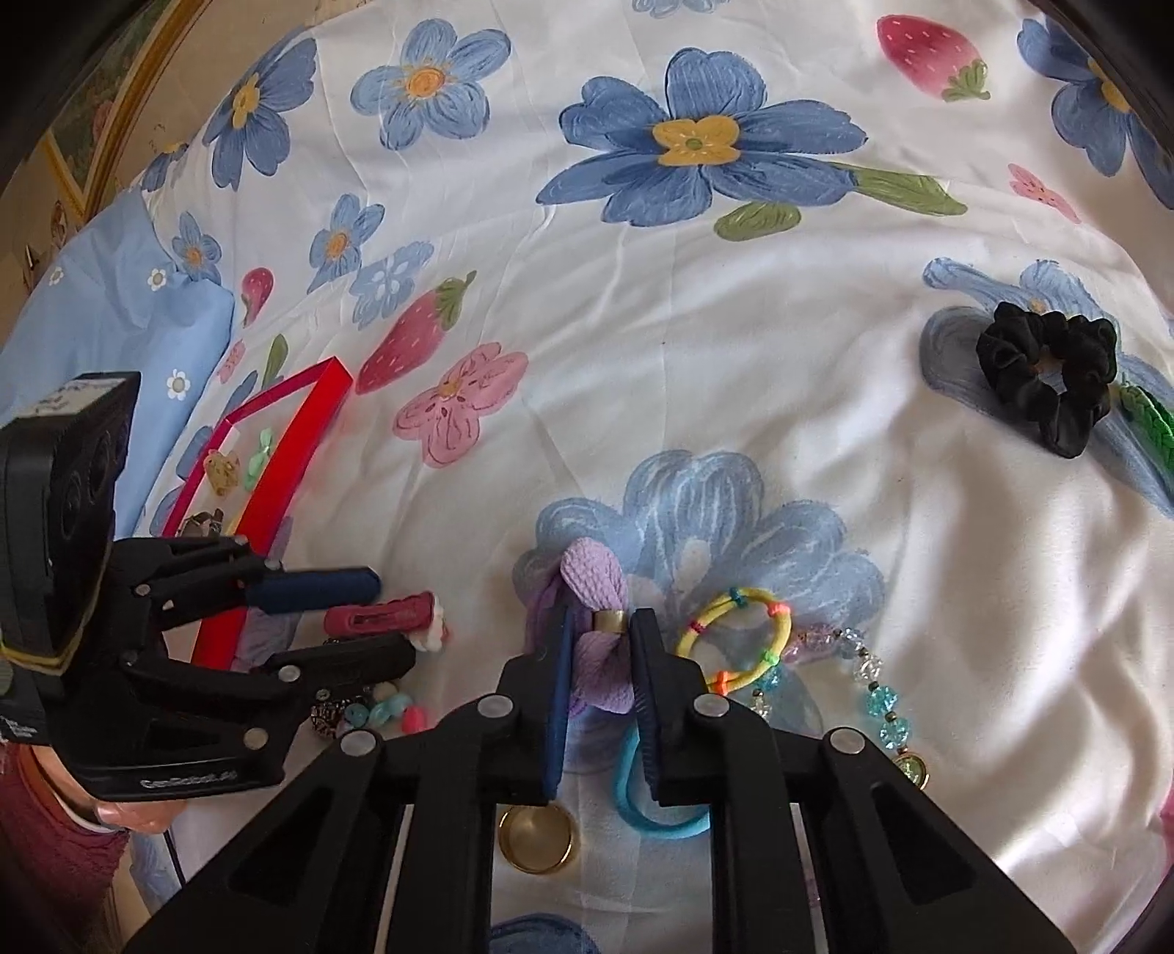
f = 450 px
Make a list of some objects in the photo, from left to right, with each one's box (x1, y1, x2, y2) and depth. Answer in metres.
green hair clip: [243, 428, 275, 492]; 0.277 m
colorful beaded bracelet: [310, 682, 428, 739]; 0.135 m
gold ring: [497, 802, 578, 875]; 0.097 m
blue hair tie: [613, 723, 710, 840]; 0.090 m
yellow beaded hair tie: [676, 587, 792, 696]; 0.101 m
colorful beaded bracelet: [833, 627, 930, 790]; 0.082 m

